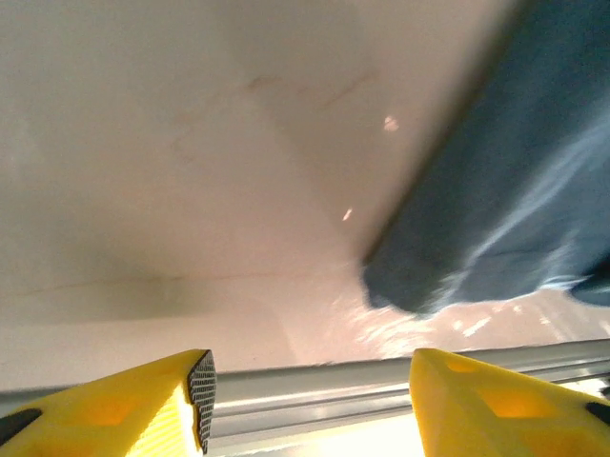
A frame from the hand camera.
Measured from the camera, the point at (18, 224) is 0.068 meters away.
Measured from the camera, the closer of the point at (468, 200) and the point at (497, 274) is the point at (468, 200).
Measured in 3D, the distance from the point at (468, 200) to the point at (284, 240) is 0.042 meters.
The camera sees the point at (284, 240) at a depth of 0.089 meters.
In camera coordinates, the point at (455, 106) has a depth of 0.072 meters.
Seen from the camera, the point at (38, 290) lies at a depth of 0.082 meters.
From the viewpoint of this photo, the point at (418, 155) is 0.079 meters away.
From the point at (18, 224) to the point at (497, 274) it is 0.115 meters.
